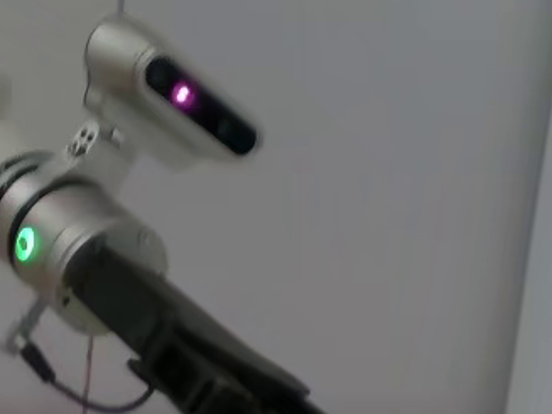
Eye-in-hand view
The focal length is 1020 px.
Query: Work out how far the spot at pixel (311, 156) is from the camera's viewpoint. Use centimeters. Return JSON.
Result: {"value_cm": 85.4}
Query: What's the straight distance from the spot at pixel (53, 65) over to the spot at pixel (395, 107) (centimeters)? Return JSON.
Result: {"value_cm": 28.2}
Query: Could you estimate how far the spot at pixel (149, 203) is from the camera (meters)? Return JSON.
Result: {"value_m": 0.828}
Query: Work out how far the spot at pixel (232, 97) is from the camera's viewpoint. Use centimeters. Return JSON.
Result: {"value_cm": 83.1}
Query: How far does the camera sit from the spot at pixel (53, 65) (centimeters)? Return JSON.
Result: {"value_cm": 79.4}
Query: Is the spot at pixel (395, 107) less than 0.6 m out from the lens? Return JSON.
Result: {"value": false}
